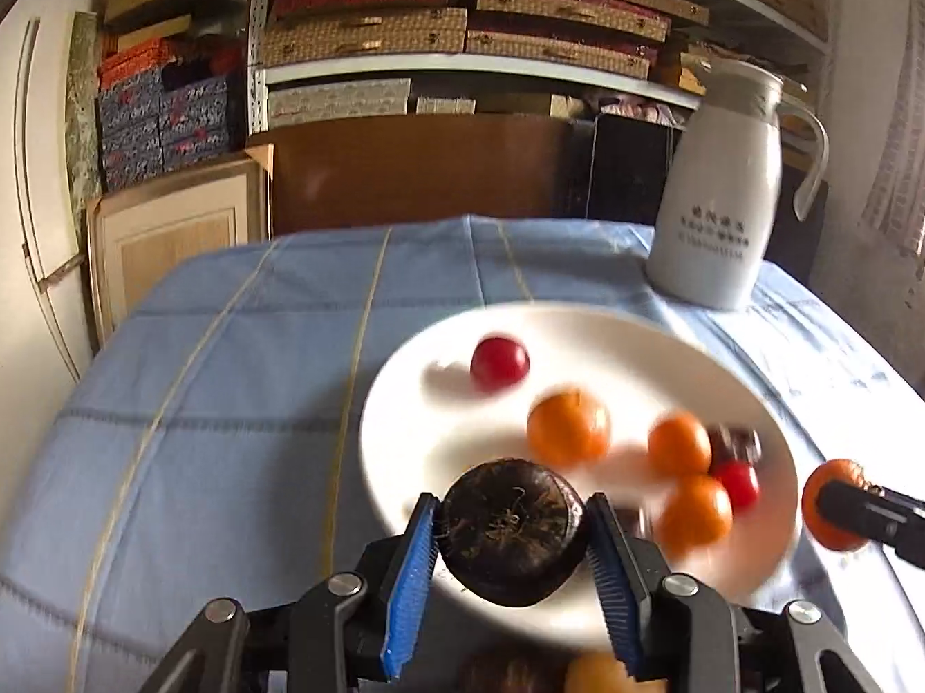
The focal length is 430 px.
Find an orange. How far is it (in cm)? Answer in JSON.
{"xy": [569, 423], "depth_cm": 21.7}
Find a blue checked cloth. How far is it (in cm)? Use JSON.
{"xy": [180, 483], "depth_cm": 20.3}
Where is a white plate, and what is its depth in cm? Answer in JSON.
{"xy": [426, 427], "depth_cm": 25.0}
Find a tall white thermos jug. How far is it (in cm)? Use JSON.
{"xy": [715, 221], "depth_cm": 39.5}
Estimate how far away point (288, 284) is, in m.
0.407
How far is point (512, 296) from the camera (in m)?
0.421
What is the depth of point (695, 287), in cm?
44.8
